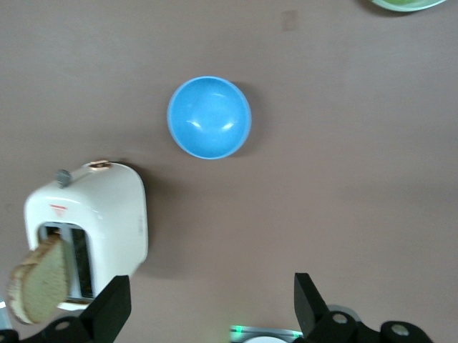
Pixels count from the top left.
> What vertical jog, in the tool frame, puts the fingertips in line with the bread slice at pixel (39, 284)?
Down by 4.6 inches
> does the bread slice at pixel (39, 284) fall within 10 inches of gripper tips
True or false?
False
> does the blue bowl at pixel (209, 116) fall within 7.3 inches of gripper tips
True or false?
False
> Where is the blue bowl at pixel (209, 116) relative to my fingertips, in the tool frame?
Left by 1.2 inches, then up by 5.4 inches, then forward by 14.0 inches
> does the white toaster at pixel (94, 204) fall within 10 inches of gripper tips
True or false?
False
